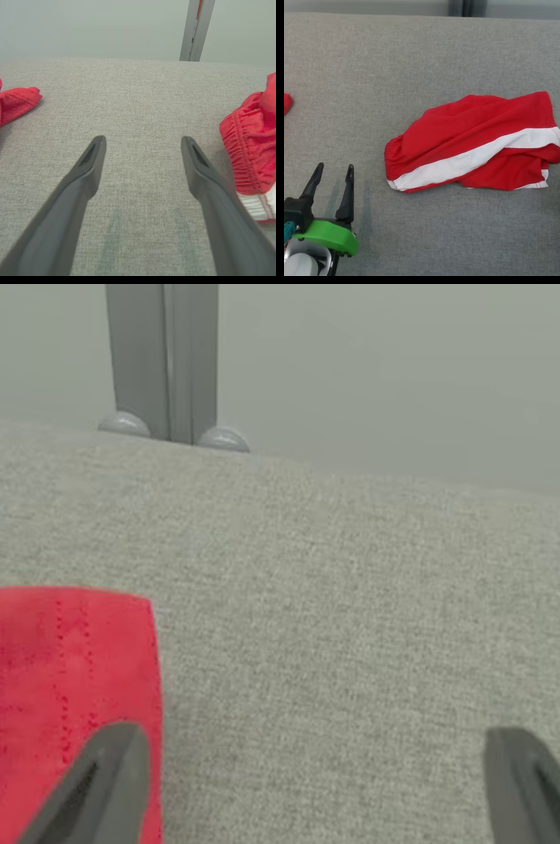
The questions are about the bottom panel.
In terms of depth, which comes first from the camera: pixel (400, 648) or pixel (27, 386)? Format: JSON
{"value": "pixel (400, 648)"}
Where along the depth axis is pixel (362, 536), counting from the camera? (in m) Format: JSON
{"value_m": 0.27}
Need depth of pixel (280, 621) from the camera. (in m) Format: JSON
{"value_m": 0.23}
I'm wondering how far pixel (227, 464) is from pixel (280, 621). (in m) Format: JSON
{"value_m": 0.11}
